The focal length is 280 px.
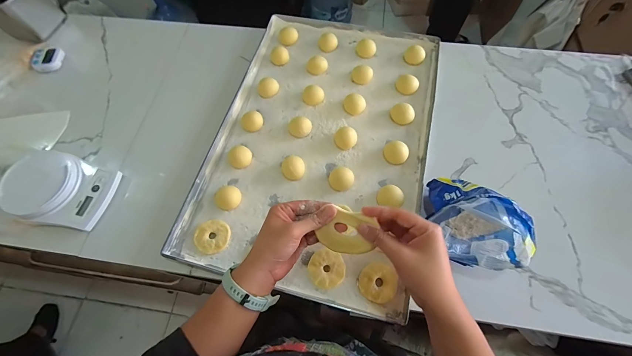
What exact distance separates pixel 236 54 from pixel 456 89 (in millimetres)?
520

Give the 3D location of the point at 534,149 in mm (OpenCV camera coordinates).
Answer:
(423, -55, 552)

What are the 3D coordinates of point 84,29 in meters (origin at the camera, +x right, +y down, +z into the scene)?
(-0.630, -0.403, 0.774)

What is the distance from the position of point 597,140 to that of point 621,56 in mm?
241

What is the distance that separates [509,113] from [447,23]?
1.060 metres

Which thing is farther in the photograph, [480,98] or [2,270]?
[2,270]

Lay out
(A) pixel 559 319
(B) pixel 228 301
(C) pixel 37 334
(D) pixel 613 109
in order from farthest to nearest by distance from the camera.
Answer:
(C) pixel 37 334 → (D) pixel 613 109 → (A) pixel 559 319 → (B) pixel 228 301

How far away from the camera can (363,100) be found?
59.6 cm

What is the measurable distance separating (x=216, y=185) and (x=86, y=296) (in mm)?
1150

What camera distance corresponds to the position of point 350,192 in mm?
531

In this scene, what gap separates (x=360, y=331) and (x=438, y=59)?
737 mm

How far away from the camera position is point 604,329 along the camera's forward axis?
16.56 inches

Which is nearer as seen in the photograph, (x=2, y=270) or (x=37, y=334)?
(x=37, y=334)

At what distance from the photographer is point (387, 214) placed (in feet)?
1.093

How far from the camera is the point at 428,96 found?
60.8cm

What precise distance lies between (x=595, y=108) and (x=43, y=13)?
1267 mm

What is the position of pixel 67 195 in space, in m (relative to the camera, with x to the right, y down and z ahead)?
(-0.455, 0.033, 0.521)

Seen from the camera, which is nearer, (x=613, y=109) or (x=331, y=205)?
(x=331, y=205)

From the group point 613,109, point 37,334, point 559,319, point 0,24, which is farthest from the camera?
point 37,334

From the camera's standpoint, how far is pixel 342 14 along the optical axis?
168.7 cm

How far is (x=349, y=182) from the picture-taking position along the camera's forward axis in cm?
52.4

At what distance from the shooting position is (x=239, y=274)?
1.110 feet

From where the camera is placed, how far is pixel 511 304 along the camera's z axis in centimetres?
45.1
